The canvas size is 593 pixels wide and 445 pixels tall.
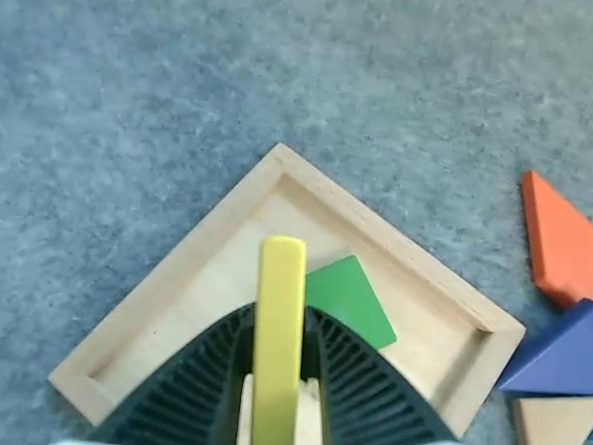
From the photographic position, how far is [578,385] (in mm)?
159

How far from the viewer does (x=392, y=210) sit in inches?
7.47

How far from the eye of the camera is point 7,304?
0.547ft

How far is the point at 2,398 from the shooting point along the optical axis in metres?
0.155

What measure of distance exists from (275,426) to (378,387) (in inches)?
0.95

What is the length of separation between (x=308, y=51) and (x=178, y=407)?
178 millimetres

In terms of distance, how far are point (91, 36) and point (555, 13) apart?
0.232 metres

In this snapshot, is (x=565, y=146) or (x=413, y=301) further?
(x=565, y=146)

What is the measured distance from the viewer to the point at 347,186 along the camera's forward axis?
0.193 meters

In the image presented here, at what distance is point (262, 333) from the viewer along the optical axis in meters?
0.098

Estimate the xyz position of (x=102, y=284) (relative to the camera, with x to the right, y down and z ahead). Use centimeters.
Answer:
(-7.2, 2.3, 17.2)

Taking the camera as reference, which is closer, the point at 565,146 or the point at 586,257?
the point at 586,257

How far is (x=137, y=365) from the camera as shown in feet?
0.524

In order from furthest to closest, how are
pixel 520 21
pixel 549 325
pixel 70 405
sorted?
pixel 520 21 > pixel 549 325 > pixel 70 405

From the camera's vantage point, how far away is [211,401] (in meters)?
0.087

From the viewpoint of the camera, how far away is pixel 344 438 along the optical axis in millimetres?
78

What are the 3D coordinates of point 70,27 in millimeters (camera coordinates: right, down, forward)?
(-103, -89, 213)

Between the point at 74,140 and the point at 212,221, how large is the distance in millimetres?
71

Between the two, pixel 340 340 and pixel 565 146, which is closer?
pixel 340 340

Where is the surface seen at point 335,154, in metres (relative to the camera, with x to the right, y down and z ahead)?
(0.017, -0.029, 0.198)

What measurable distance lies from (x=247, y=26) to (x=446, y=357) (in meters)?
0.172

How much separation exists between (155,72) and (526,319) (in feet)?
0.619

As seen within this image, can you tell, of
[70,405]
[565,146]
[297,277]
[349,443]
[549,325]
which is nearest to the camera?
[349,443]
